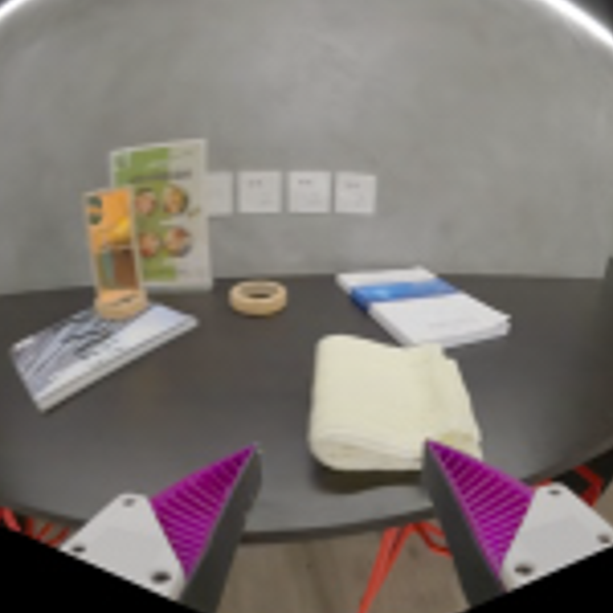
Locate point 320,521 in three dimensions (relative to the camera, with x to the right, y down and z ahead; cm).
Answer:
(0.9, 18.3, 26.6)

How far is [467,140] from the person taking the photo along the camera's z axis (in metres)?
0.724

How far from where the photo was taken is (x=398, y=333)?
0.542 meters

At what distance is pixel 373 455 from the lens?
0.310 meters

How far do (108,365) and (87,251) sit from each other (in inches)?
16.14

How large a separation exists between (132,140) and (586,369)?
973mm

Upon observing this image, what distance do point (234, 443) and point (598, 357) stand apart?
615 mm

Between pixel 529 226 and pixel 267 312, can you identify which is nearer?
pixel 267 312

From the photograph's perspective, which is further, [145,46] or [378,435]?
[145,46]

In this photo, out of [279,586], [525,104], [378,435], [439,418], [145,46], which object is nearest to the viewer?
[378,435]

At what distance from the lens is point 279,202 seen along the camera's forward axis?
739mm

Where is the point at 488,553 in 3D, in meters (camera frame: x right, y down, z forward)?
(0.046, 0.065, 0.067)

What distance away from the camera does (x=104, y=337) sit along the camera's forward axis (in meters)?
0.520

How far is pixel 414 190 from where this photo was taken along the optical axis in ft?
2.495

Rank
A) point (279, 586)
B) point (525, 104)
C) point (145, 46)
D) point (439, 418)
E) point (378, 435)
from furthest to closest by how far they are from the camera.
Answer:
point (279, 586) > point (525, 104) > point (145, 46) > point (439, 418) > point (378, 435)

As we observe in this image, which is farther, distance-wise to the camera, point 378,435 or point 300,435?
point 300,435

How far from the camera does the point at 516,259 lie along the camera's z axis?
0.864 m

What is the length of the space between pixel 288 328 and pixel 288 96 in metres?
0.477

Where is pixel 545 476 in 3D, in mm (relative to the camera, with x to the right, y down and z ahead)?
(260, 188, 294)

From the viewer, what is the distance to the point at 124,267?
1.907 ft

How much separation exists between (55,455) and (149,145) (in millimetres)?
573

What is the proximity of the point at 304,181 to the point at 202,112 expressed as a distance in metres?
0.269

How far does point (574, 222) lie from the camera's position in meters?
0.839
